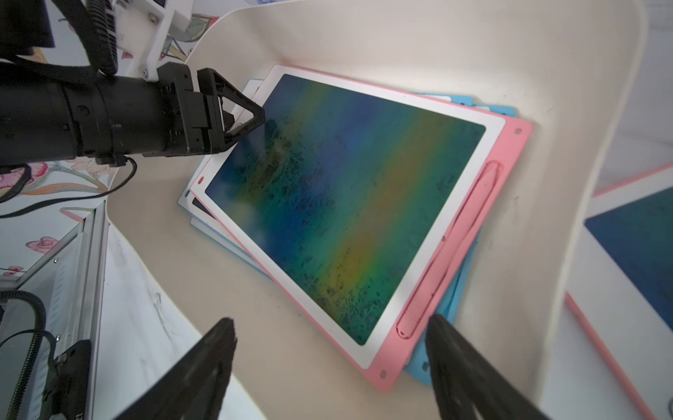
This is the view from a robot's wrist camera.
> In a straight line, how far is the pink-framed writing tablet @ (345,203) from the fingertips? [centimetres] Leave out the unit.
10.1
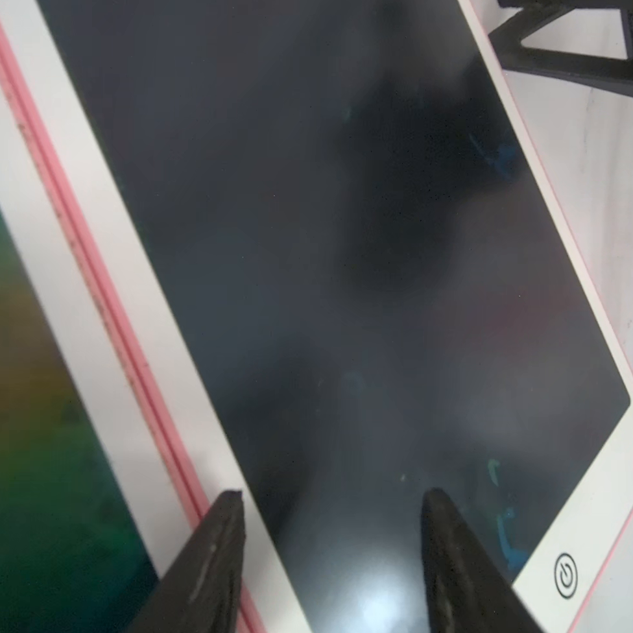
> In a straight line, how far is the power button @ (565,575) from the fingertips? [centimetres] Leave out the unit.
11.5
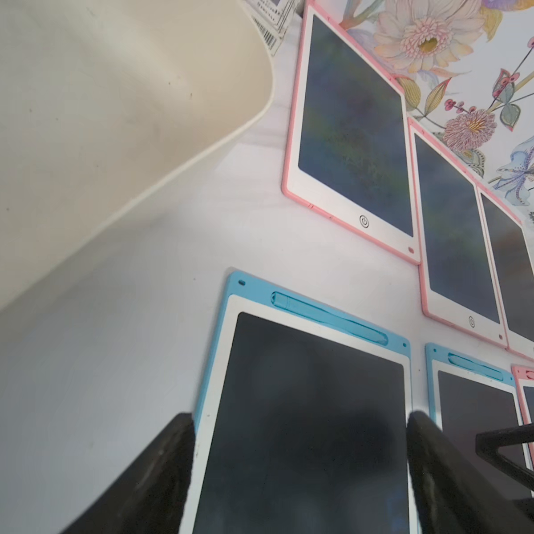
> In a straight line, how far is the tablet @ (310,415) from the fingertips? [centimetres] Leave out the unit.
11.5
